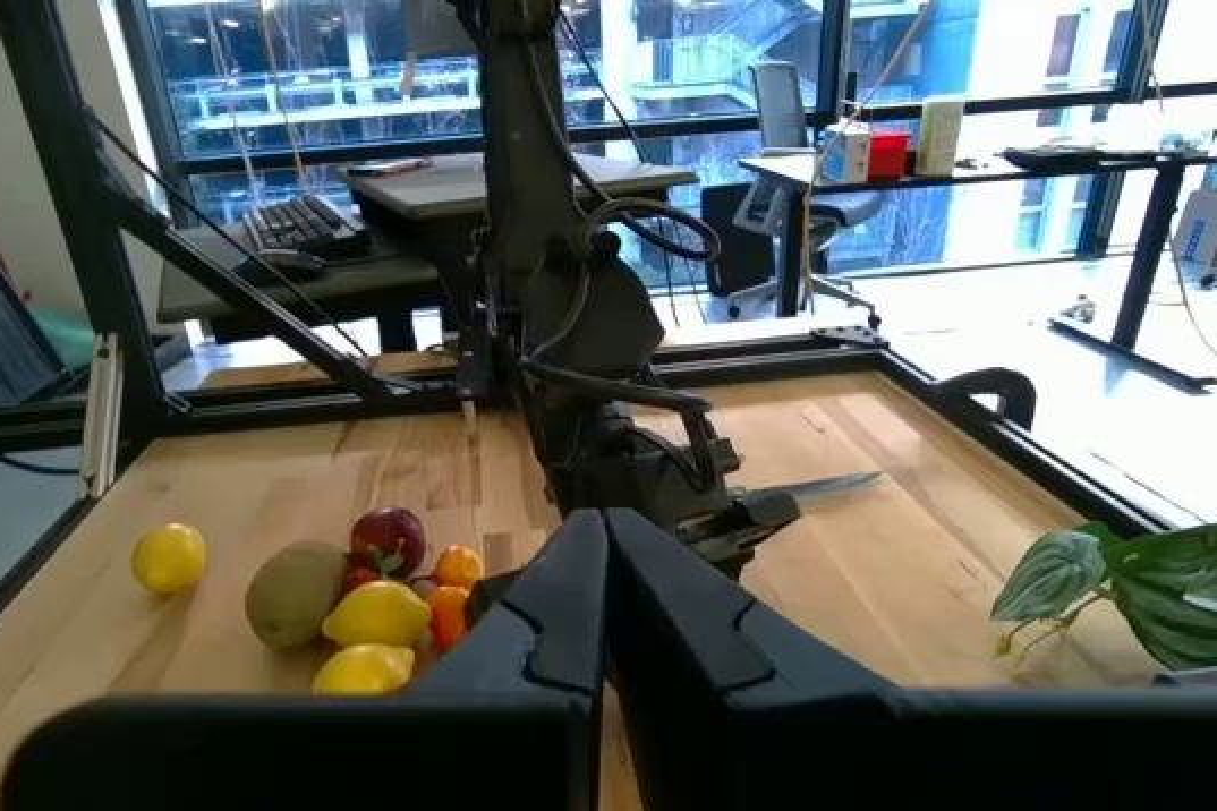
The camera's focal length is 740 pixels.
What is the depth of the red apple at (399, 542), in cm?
46.4
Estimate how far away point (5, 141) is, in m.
2.93
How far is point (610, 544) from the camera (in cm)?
9.1
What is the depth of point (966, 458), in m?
0.57
